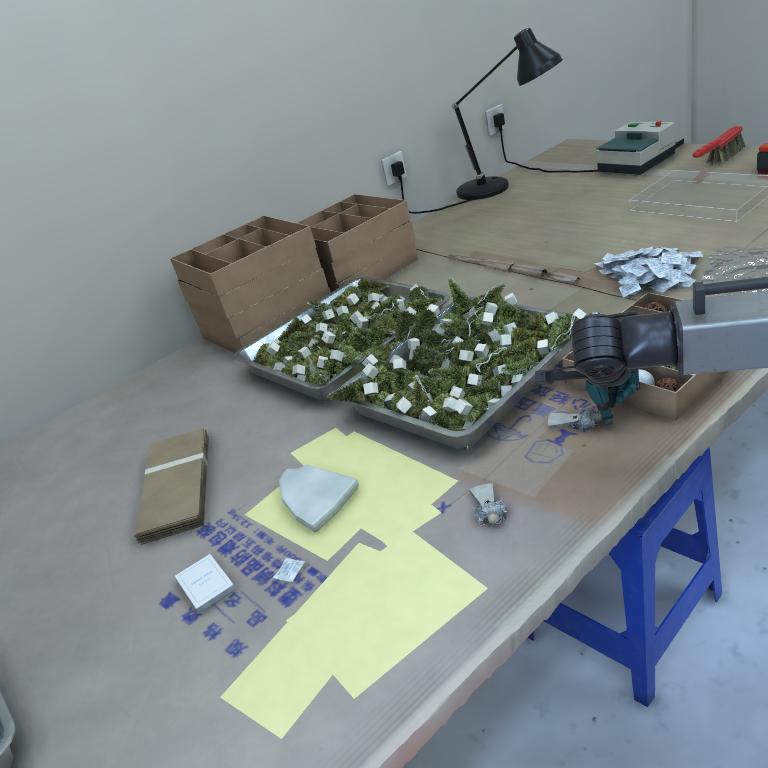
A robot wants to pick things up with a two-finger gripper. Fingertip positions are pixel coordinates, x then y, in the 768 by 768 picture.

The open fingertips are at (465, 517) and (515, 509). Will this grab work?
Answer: Yes

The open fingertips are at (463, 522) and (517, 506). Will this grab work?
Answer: Yes

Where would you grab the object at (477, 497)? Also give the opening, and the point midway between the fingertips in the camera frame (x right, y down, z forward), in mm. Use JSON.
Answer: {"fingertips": [[460, 514], [515, 502]], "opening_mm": 85, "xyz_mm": [157, 187, 1064]}

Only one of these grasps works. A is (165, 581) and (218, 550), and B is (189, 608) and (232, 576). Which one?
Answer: B

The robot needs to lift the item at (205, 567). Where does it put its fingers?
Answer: [[180, 600], [230, 569]]

